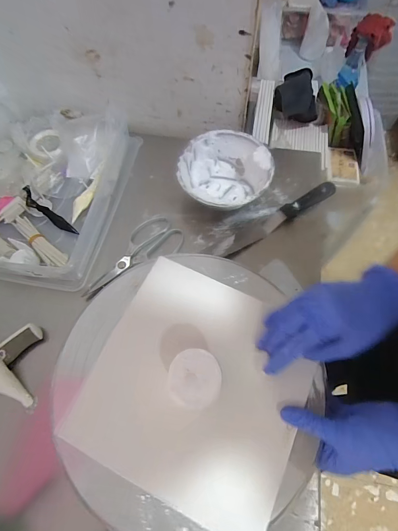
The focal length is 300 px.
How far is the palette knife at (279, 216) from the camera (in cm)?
55.3
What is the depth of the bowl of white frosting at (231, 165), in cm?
55.8
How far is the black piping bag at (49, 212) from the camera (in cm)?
53.9
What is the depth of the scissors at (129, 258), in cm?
52.4
